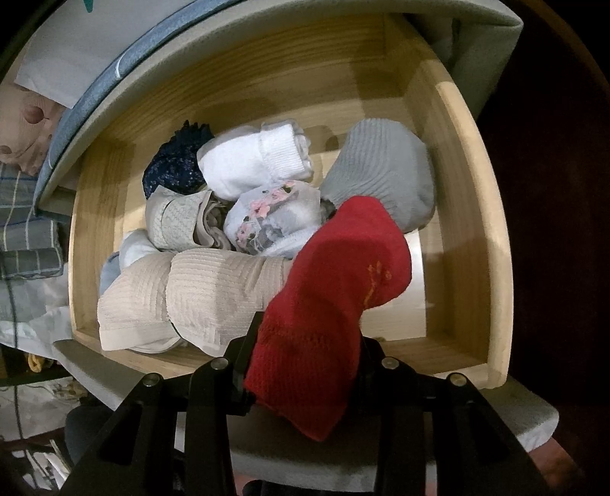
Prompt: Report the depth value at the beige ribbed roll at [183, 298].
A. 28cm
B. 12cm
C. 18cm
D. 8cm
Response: B

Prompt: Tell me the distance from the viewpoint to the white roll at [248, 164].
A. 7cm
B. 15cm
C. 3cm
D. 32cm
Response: B

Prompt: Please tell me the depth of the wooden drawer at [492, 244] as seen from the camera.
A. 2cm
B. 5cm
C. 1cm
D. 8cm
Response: D

